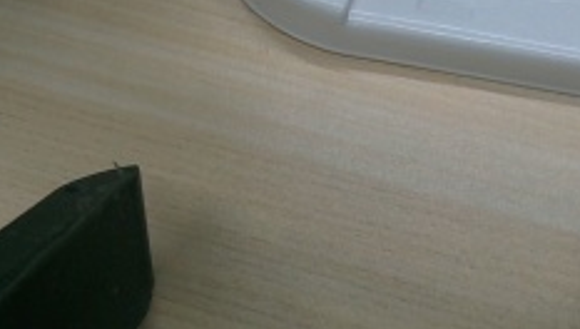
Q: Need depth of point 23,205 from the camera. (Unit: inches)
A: 4.4 inches or so.
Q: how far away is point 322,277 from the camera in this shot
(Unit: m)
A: Somewhere near 0.099 meters.
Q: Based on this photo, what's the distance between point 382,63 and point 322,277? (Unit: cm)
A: I'd say 4.9 centimeters.
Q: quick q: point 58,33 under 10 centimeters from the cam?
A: nope
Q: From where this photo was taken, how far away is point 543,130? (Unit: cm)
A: 10.5 centimeters, roughly.
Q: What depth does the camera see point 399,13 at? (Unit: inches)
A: Roughly 4.4 inches.
